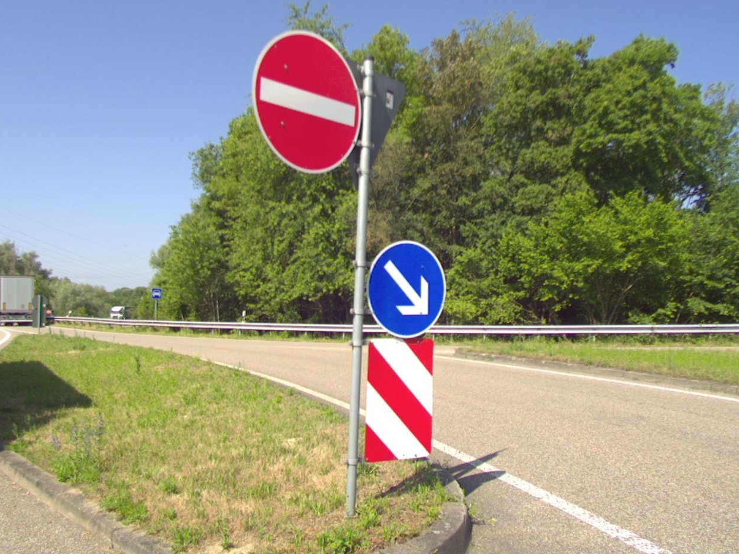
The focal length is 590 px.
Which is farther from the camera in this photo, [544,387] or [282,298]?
[282,298]

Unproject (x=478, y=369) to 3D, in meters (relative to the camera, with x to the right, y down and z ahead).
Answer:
(2.37, 1.97, 13.05)

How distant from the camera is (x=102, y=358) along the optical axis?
46.5ft

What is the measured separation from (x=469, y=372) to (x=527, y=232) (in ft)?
75.6

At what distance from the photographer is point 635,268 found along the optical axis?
2755 cm

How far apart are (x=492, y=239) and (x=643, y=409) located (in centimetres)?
2676

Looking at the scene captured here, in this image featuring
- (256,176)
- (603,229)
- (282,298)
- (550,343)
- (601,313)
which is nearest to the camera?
(550,343)

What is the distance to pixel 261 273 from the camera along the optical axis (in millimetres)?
39739

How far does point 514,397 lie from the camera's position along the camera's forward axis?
29.6ft

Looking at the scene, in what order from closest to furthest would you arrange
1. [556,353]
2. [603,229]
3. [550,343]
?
[556,353], [550,343], [603,229]

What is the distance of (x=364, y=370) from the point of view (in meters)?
12.9

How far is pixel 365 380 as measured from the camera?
10856 mm

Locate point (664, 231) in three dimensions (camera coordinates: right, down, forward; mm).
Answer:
(13286, -1984, 27662)

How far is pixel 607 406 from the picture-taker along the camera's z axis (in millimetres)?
8140

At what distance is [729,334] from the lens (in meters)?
24.7

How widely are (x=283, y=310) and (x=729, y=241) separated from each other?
80.9 feet

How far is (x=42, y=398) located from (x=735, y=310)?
2872 centimetres

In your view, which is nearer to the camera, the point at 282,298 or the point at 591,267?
the point at 591,267

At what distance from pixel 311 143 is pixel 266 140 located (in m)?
0.45

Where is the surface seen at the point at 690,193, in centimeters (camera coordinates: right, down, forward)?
(2325, -586, 4470)

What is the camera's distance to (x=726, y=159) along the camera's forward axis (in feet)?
148

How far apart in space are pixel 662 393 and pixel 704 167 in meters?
36.8

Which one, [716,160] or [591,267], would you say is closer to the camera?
[591,267]
